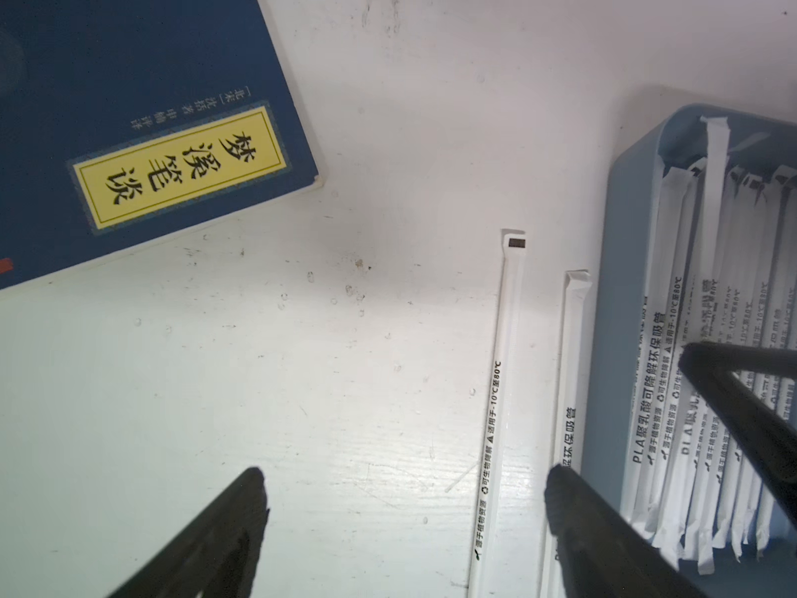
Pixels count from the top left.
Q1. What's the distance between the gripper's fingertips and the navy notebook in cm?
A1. 19.8cm

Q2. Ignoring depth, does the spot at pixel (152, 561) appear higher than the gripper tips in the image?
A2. No

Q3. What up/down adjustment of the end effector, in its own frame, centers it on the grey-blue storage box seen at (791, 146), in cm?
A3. 7.2cm up

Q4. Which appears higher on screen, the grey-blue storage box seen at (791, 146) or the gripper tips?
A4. The grey-blue storage box seen at (791, 146)

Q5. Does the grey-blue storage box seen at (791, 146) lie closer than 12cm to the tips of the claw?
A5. No

